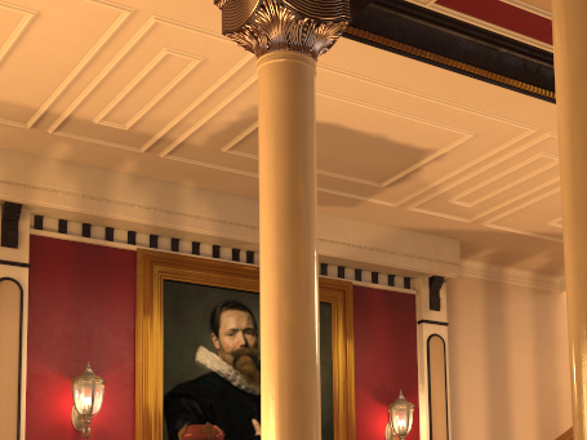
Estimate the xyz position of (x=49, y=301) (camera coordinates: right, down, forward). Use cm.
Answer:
(-229, 80, 1122)

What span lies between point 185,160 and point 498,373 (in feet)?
17.0

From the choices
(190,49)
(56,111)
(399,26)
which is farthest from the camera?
(56,111)

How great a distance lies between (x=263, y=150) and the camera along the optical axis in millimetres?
7099

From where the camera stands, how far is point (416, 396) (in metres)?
13.0

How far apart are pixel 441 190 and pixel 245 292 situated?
7.68ft

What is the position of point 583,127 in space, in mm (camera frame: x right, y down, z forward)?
(973, -321, 3830)

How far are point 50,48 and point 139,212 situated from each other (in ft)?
8.57

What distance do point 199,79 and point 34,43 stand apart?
4.17ft

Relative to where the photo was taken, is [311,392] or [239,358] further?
[239,358]

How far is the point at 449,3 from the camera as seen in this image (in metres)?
8.25

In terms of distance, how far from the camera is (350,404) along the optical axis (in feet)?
40.9

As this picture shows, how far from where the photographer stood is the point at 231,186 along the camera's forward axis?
1189 cm

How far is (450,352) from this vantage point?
45.1 feet

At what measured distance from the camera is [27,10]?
8727 millimetres

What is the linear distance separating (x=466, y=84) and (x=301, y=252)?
3.43m

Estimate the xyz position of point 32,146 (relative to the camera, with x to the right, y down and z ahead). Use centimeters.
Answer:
(-233, -61, 1100)

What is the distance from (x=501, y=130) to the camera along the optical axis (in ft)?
34.6

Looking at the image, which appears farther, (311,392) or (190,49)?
(190,49)

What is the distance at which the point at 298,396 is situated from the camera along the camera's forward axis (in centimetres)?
652

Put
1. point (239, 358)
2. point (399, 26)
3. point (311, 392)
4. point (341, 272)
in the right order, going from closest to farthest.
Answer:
point (311, 392) < point (399, 26) < point (239, 358) < point (341, 272)

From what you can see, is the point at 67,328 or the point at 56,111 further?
the point at 67,328

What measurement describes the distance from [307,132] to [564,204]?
339 centimetres
